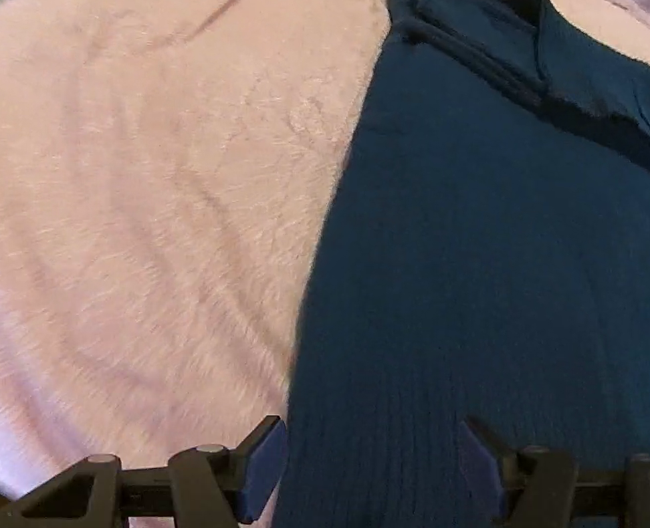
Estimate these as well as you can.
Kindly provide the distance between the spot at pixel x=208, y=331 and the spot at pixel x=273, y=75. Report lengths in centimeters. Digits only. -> 21
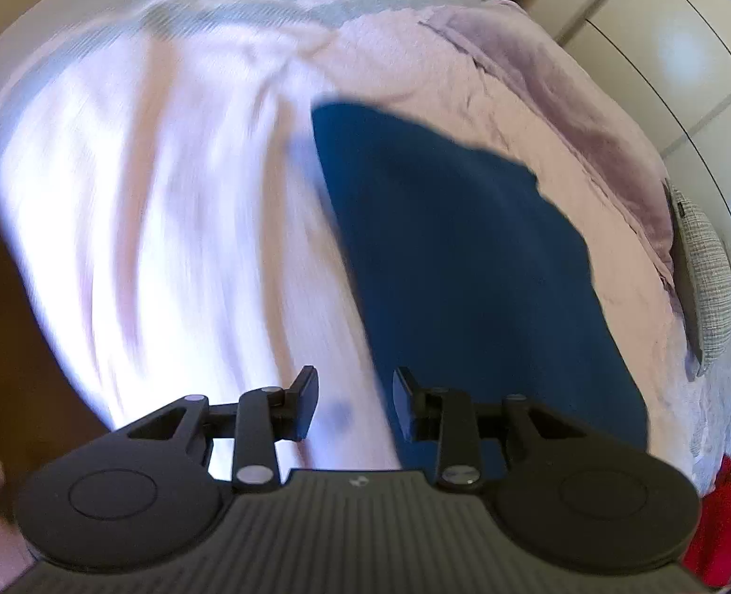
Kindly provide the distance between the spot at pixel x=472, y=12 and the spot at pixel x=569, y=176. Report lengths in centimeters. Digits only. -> 37
